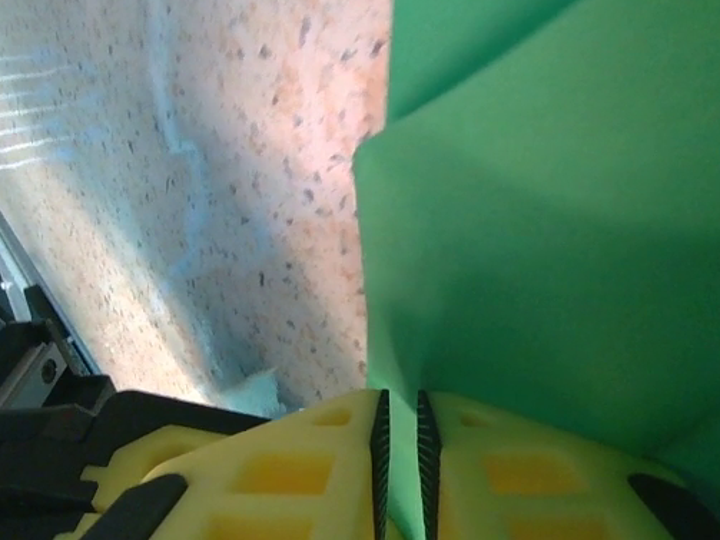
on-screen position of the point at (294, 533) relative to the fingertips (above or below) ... below
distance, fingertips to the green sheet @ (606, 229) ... 5.1 cm
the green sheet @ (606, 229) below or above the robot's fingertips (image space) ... above
